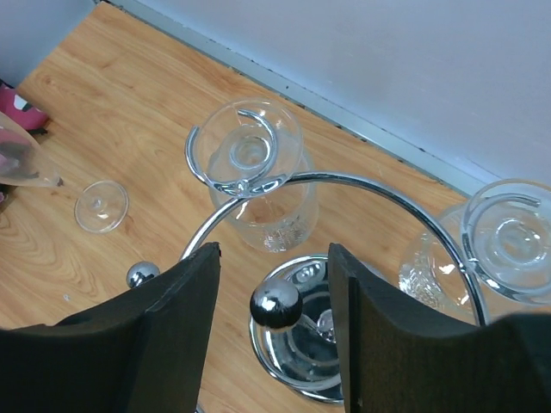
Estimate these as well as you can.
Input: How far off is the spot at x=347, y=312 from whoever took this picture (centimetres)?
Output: 9.6 cm
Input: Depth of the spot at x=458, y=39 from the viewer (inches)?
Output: 11.3 in
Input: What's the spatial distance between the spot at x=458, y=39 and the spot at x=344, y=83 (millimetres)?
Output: 159 mm
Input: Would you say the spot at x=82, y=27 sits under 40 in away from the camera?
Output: yep
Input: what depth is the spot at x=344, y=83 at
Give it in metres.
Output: 0.432 m
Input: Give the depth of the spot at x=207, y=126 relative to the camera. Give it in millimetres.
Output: 196 mm
